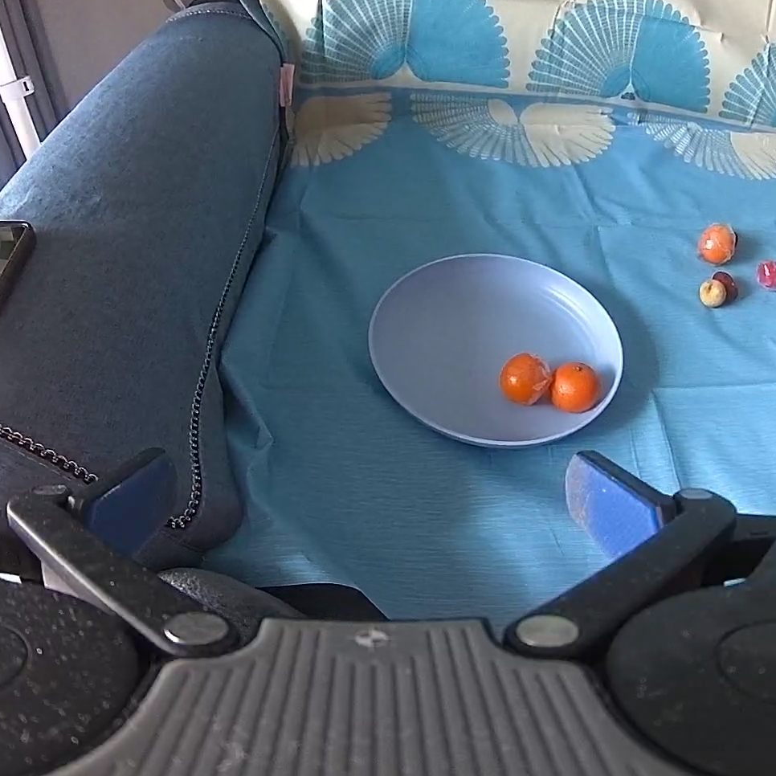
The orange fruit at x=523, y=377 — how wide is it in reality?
roughly 1.4 inches

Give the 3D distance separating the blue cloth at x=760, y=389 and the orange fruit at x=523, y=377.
roughly 8.7 inches

